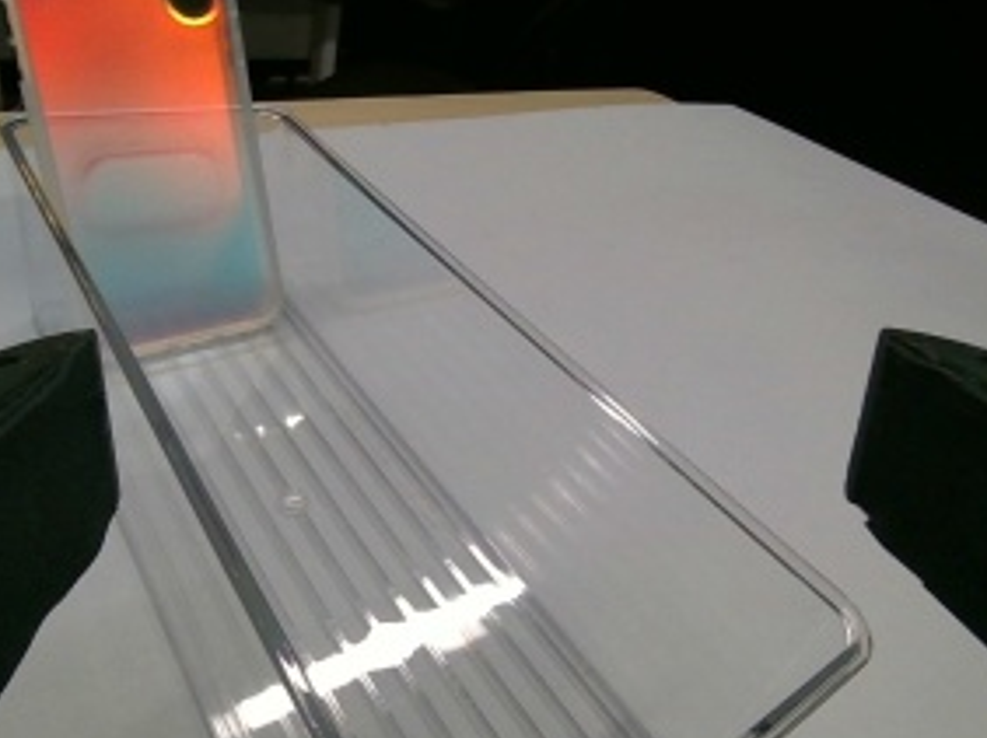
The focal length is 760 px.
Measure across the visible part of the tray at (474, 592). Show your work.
Actual size ≈ 12.4 cm
Opposite edges: (182, 682), (508, 307)
Size in pixels = √((508 − 182)² + (682 − 307)²) = 497 px
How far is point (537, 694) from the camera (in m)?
0.196
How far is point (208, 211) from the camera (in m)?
0.282
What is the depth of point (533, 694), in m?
0.196
